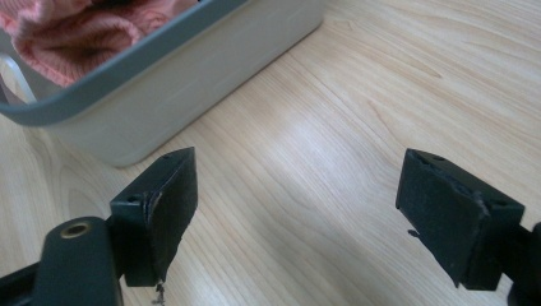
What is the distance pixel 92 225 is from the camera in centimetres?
6.3

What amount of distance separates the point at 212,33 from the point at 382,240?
0.172m

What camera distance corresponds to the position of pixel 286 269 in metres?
0.170

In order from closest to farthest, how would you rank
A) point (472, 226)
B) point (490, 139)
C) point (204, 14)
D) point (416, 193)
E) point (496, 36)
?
point (472, 226) < point (416, 193) < point (204, 14) < point (490, 139) < point (496, 36)

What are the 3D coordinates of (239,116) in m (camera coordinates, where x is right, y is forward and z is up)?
(-0.026, 0.233, 0.030)

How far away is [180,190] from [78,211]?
0.181m

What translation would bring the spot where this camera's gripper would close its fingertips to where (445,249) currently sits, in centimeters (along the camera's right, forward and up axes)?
(3.8, -3.9, -1.9)

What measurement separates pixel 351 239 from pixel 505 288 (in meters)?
0.080

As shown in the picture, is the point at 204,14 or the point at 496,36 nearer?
the point at 204,14

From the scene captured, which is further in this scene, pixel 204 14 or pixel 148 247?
pixel 204 14

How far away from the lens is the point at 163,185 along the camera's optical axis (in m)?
0.072

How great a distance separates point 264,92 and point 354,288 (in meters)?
0.164

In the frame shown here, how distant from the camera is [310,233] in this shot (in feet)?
0.586

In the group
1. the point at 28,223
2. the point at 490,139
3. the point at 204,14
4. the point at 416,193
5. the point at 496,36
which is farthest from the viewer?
the point at 496,36

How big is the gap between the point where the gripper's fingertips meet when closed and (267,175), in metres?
0.092

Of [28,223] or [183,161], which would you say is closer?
[183,161]

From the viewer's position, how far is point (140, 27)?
0.649ft

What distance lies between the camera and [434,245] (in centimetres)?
7.8

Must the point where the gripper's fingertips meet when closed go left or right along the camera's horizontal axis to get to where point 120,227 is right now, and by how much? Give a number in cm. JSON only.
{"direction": "left", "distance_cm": 4.3}

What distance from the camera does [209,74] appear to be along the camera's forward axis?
210 mm

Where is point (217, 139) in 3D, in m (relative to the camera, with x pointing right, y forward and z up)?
(-0.042, 0.225, 0.011)

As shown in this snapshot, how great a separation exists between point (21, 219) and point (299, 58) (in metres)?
0.265

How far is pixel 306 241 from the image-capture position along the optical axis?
0.177 metres

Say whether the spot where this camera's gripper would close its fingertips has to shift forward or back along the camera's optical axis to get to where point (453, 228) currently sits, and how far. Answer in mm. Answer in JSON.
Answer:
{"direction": "back", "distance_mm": 41}

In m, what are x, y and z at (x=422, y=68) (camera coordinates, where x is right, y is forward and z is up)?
(0.127, 0.229, 0.070)

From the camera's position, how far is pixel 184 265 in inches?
7.10

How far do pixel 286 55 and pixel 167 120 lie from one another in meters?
0.124
